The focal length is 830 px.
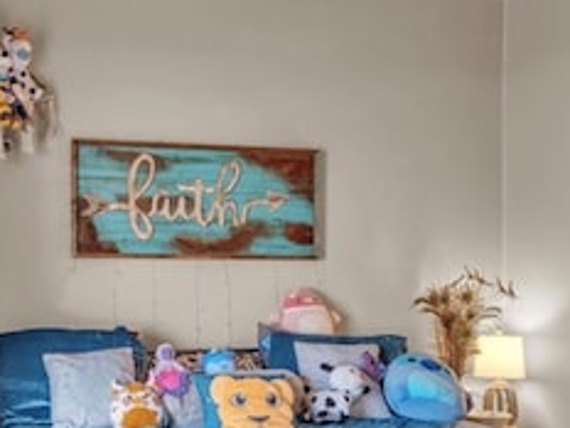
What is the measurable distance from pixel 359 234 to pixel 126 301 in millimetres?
1128

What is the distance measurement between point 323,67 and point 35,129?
52.5 inches

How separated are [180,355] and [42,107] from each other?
3.95ft

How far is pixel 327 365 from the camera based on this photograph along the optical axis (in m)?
3.24

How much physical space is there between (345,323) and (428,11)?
152 centimetres

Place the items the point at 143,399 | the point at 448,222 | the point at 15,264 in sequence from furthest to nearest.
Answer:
1. the point at 448,222
2. the point at 15,264
3. the point at 143,399

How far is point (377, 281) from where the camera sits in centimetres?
391

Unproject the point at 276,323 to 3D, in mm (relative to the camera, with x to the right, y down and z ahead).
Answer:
(-44, 488, 3659)

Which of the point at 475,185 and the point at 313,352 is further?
the point at 475,185

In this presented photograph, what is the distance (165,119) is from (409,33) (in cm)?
124

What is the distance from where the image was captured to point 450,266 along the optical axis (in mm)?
4029

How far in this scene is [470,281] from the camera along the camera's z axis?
4.04 m

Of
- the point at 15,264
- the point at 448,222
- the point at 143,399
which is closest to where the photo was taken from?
the point at 143,399

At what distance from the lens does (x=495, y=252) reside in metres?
4.11

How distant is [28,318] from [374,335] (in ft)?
5.03

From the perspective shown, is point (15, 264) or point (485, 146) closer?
point (15, 264)

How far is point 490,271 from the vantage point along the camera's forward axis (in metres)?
4.08

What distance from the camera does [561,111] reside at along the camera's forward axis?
3815 mm

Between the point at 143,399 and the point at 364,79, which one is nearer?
the point at 143,399

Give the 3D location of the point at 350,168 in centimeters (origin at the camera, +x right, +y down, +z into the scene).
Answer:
(29, -20, 393)

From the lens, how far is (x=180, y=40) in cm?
371

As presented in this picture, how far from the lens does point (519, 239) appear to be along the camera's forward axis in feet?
13.2

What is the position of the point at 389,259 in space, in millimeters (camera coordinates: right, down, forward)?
(475, 221, 3942)
